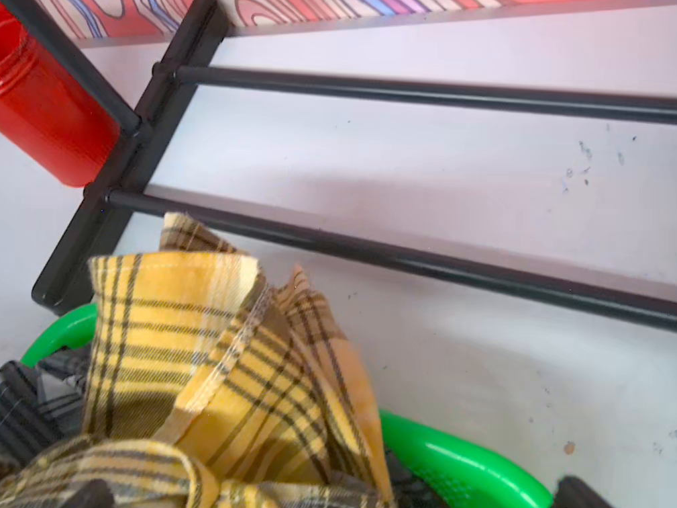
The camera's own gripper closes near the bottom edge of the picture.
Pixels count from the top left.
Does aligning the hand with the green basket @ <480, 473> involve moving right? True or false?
true
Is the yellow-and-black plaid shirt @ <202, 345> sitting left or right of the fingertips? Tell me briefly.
Pretty sure it's left.
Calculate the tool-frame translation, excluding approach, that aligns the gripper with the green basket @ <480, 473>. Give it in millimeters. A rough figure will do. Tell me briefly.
Go 72 millimeters to the right and 109 millimeters down.
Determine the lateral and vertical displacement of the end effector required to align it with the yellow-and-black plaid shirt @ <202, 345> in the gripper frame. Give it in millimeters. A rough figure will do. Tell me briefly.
Shift 67 millimeters to the left and 51 millimeters down.
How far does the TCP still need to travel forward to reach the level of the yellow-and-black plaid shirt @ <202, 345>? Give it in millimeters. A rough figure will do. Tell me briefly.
About 114 millimeters.
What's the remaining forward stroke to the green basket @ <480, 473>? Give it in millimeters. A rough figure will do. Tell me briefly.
I'd say 94 millimeters.
